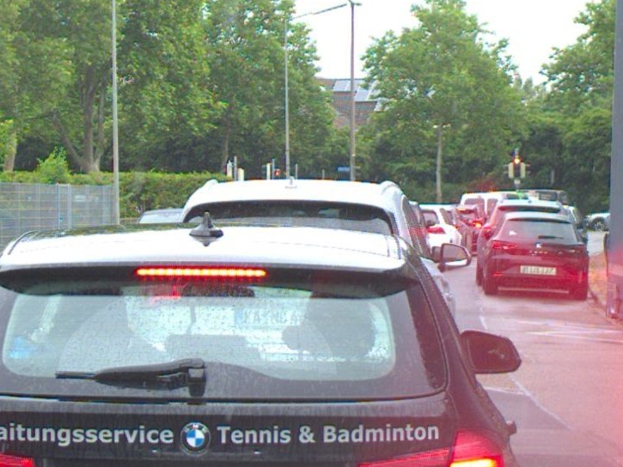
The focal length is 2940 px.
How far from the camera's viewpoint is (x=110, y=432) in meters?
7.03

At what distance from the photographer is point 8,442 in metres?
7.10

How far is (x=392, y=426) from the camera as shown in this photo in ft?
23.2

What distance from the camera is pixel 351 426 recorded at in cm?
715

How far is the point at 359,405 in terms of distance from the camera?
23.3 feet

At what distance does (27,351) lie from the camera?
8.79 metres
